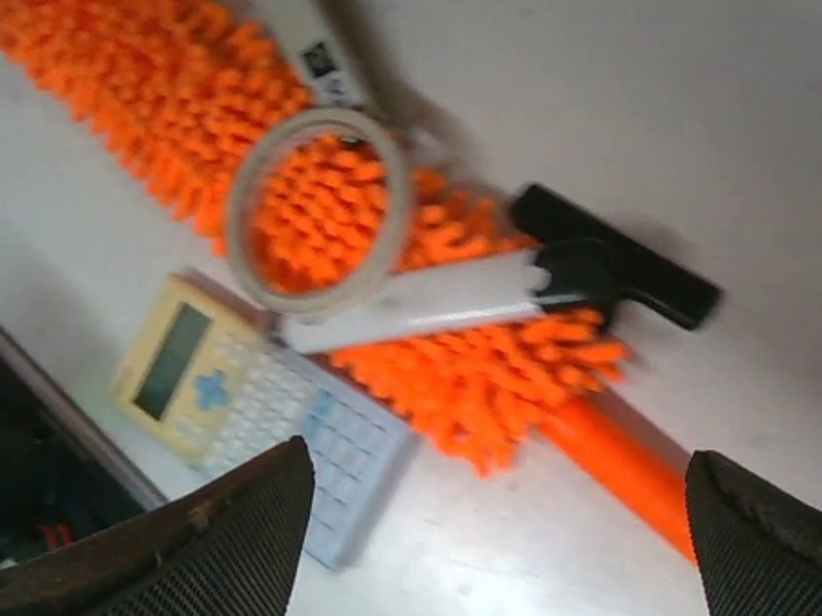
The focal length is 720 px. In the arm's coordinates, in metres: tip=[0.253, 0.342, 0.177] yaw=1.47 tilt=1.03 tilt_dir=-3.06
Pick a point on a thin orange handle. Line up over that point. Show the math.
Thin orange handle: at (587, 434)
Spot straight below the gripper: (609, 466)
Error right in the image ≈ -0.008 m
Error up in the image ≈ 0.013 m
Image right, in the arm's axes = (cos(yaw), sin(yaw)) = (cos(1.47), sin(1.47)) = (0.101, 0.995)
Image up, in the arm's axes = (-sin(yaw), cos(yaw)) = (-0.995, 0.101)
Move = error right · image right + error up · image up = -0.008 · (0.101, 0.995) + 0.013 · (-0.995, 0.101) = (-0.014, -0.007) m
New position = tip + move = (0.253, 0.342) + (-0.014, -0.007) = (0.239, 0.335) m
Distance to move = √((-0.014)² + (-0.007)²) = 0.016 m
Lined up before moving (within 0.02 m)? 0.016 < 0.02, so yes
